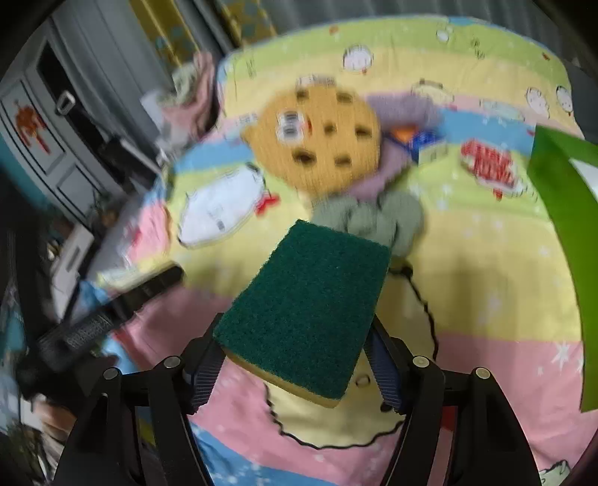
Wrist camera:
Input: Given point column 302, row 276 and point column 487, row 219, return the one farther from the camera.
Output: point column 487, row 219
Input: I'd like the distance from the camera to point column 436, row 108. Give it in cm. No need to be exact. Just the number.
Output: 20
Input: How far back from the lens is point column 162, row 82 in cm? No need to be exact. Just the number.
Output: 80
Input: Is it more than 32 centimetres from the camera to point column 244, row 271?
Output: No
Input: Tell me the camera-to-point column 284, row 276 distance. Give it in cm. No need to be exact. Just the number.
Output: 11
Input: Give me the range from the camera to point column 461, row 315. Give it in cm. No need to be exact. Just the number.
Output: 13
